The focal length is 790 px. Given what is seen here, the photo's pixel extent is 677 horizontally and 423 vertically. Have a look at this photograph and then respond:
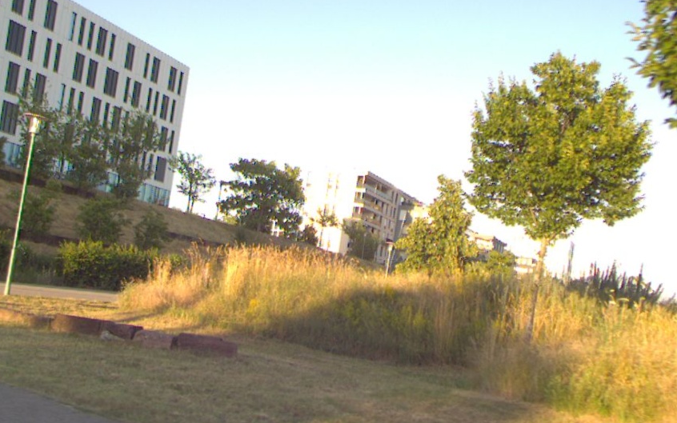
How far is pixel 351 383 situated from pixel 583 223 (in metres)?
5.56

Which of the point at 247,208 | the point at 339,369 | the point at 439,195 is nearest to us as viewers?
the point at 339,369

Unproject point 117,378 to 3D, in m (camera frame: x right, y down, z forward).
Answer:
(-2.37, 1.73, 8.26)

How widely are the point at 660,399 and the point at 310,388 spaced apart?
4.08 m

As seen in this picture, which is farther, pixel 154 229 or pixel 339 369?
pixel 154 229

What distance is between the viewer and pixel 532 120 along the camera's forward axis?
1400 cm

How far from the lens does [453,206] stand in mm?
33995

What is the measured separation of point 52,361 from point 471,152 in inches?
353

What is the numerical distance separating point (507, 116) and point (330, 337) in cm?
541

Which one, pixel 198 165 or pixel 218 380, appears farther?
pixel 198 165

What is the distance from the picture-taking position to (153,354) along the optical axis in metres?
10.8

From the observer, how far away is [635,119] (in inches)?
537

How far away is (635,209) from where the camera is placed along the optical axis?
14.0 meters

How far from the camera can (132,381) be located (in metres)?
8.35

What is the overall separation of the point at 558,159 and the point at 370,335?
17.0 ft

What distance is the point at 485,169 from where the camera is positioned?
15.1 m

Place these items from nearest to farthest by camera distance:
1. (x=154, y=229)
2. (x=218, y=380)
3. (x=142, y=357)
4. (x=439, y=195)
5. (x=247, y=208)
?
1. (x=218, y=380)
2. (x=142, y=357)
3. (x=439, y=195)
4. (x=154, y=229)
5. (x=247, y=208)

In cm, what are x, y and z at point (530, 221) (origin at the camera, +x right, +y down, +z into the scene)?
(354, 19, 1481)

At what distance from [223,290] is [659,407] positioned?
34.8 ft

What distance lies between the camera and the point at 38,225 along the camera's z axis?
34.3 m

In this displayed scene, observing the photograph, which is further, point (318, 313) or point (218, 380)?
point (318, 313)

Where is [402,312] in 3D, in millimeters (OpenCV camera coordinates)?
(1408, 2172, 17477)

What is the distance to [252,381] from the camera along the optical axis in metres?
9.55
